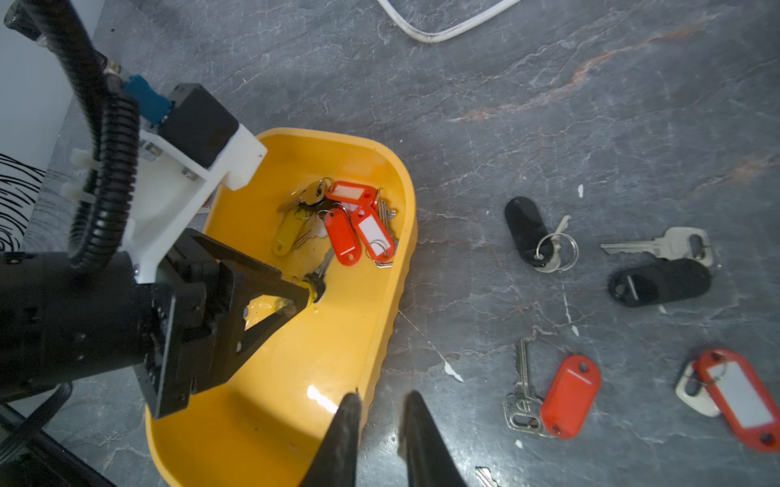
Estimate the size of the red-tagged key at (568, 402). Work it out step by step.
Actual size ≈ 4.9 cm
Edges: (553, 434), (589, 359)
Apparent size = √((589 - 553)² + (434 - 359)²) = 83 px
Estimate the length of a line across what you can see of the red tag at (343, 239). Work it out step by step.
Actual size ≈ 4.9 cm
Edges: (333, 208), (352, 264)
Apparent size = √((352 - 333)² + (264 - 208)²) = 59 px
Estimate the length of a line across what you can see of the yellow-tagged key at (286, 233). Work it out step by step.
Actual size ≈ 4.8 cm
Edges: (274, 254), (301, 208)
Apparent size = √((301 - 274)² + (254 - 208)²) = 53 px
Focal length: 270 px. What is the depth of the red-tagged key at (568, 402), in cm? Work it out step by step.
Distance from the camera = focal length · actual size / apparent size = 270 · 4.9 / 83 = 15.9 cm
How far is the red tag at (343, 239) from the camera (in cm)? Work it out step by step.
Distance from the camera = focal length · actual size / apparent size = 270 · 4.9 / 59 = 22.4 cm
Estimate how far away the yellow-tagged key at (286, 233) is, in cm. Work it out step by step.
Distance from the camera = focal length · actual size / apparent size = 270 · 4.8 / 53 = 24.5 cm
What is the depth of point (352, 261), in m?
0.236
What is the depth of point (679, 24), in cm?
19.3
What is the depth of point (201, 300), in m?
0.127
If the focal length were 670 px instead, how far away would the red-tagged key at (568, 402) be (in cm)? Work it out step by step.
Distance from the camera = focal length · actual size / apparent size = 670 · 4.9 / 83 = 39.6 cm
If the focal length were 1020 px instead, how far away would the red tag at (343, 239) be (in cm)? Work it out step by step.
Distance from the camera = focal length · actual size / apparent size = 1020 · 4.9 / 59 = 84.7 cm
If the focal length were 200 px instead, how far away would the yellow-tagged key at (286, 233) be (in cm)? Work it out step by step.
Distance from the camera = focal length · actual size / apparent size = 200 · 4.8 / 53 = 18.1 cm
